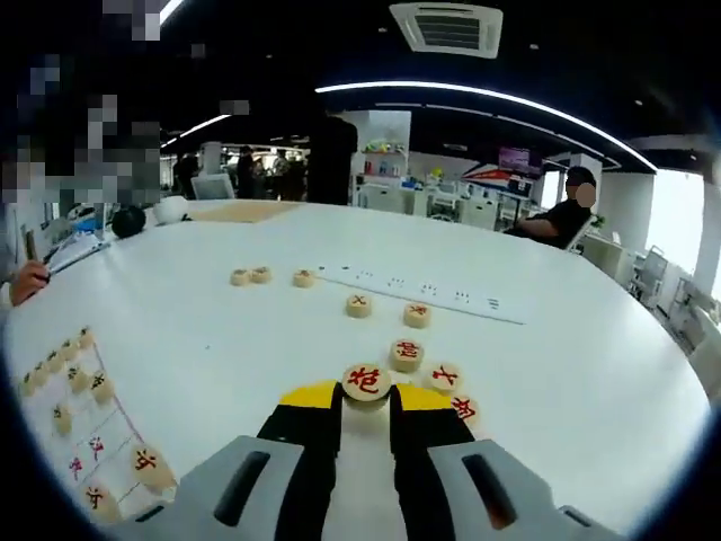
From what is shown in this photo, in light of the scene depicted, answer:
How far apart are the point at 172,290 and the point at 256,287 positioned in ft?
0.400

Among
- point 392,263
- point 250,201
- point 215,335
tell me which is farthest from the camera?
point 250,201

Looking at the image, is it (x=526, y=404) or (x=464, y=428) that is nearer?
(x=464, y=428)

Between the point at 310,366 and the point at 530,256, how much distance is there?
563 mm

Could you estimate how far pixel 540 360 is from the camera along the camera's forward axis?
0.168 metres

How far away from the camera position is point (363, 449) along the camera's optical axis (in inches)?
4.15

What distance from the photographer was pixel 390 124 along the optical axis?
11.264 feet

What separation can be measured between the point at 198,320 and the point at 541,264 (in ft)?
2.050

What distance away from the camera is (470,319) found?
0.233 metres

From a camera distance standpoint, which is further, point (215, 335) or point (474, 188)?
point (474, 188)

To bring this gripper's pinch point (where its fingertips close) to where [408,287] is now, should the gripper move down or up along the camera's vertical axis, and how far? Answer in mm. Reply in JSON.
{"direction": "up", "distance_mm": 37}

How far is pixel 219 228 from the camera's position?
52.6cm

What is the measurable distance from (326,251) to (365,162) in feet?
12.145

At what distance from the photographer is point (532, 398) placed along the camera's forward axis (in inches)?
5.10

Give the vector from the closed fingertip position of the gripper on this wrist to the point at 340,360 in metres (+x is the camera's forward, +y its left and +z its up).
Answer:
(0.045, 0.029, -0.011)

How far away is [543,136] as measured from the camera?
3.655m

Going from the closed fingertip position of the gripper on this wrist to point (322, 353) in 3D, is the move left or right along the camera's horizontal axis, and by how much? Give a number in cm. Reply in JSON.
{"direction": "left", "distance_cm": 4.4}

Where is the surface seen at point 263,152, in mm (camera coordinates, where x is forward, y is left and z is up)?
(4155, 2098, 2489)

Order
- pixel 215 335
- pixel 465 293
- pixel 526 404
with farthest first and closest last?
pixel 465 293, pixel 215 335, pixel 526 404

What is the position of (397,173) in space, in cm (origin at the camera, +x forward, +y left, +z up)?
(354.2, -52.1, 159.5)

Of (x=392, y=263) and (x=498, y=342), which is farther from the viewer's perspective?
(x=392, y=263)

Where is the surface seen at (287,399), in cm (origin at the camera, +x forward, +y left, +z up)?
(8.3, 3.1, -5.1)

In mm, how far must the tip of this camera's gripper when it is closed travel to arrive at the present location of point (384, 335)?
77

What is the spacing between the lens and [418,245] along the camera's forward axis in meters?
0.475

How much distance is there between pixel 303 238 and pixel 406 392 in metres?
0.416

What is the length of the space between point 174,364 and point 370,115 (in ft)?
14.497

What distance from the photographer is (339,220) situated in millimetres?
639
